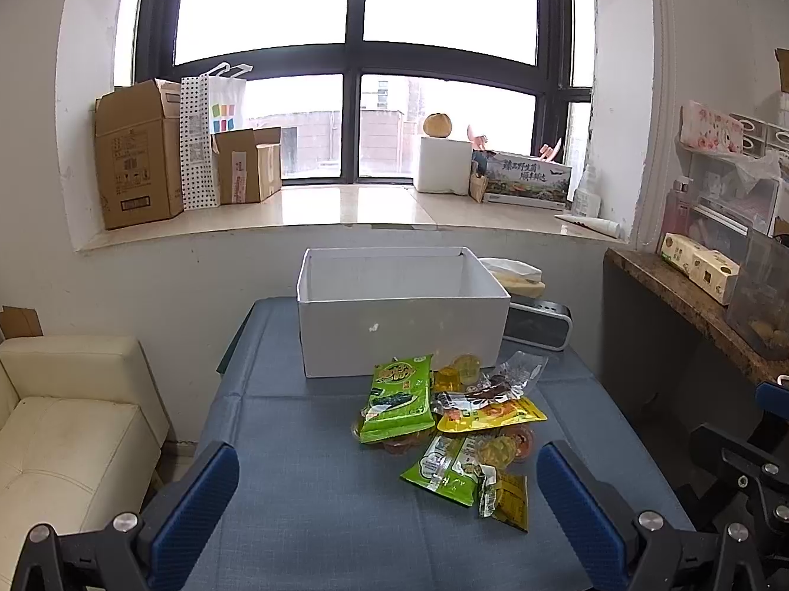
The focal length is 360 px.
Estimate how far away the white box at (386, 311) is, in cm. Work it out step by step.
Real size ≈ 27.8 cm
Endpoints: (299, 313), (508, 310)
Size in pixels = √((508 − 299)² + (313 − 310)²) = 209 px
Distance from the camera = focal length × real size / size in pixels = 360 × 27.8 / 209 = 47.9 cm
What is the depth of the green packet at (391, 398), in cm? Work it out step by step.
Real size ≈ 7.1 cm
Endpoints: (367, 400), (429, 397)
Size in pixels = √((429 − 367)² + (400 − 397)²) = 62 px
Distance from the camera = focal length × real size / size in pixels = 360 × 7.1 / 62 = 41.2 cm
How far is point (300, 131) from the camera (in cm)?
107.3
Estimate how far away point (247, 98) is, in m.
0.965
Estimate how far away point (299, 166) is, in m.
1.142
